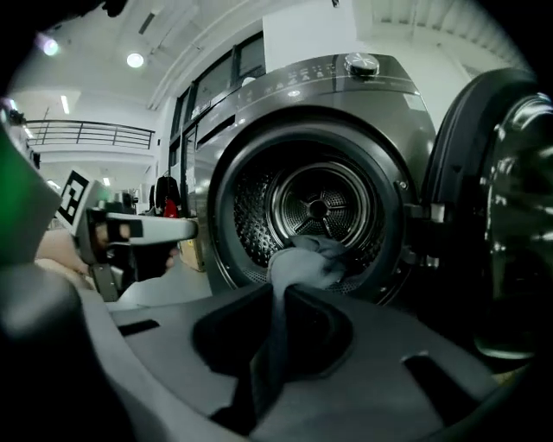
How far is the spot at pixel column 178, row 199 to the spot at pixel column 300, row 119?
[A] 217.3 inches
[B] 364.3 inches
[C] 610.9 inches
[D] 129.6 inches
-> D
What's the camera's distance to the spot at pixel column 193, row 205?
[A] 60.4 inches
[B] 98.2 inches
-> B
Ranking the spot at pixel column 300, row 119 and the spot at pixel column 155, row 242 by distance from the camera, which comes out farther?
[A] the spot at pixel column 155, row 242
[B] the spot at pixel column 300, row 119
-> B
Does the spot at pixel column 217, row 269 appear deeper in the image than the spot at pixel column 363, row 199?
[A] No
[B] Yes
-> A
